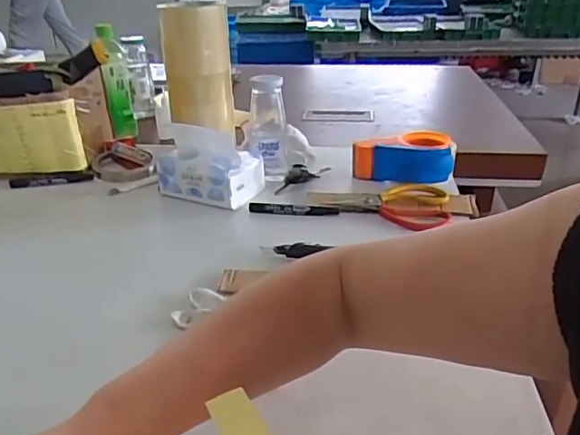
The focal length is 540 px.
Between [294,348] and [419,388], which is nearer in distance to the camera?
[294,348]

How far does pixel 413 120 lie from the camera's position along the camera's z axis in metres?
1.224

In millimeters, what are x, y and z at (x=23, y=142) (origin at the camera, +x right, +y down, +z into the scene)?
(-425, -117, 875)

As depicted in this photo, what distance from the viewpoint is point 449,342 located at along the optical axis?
0.353m

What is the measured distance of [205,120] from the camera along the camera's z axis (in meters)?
1.009

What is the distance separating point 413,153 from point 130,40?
66.5 centimetres

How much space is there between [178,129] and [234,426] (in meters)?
0.590

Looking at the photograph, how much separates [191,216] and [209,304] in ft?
0.816

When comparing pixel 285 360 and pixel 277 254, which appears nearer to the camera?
pixel 285 360

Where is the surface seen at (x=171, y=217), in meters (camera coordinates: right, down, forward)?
(-0.175, 0.002, 0.802)

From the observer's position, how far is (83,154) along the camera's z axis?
0.913m

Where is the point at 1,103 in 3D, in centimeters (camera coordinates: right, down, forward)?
(-44.0, -17.1, 84.4)

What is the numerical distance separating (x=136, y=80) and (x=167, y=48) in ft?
0.905

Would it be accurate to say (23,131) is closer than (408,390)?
No

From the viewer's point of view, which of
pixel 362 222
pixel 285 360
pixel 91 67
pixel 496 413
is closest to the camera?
pixel 285 360

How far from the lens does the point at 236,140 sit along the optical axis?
1099 millimetres

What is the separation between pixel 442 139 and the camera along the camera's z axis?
890mm

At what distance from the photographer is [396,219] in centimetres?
75.7

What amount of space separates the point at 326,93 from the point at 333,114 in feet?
0.537

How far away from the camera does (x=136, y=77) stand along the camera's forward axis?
119.5 centimetres

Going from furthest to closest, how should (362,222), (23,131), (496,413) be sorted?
1. (23,131)
2. (362,222)
3. (496,413)

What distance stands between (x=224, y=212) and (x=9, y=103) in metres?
0.370

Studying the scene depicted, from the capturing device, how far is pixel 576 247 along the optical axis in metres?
0.266
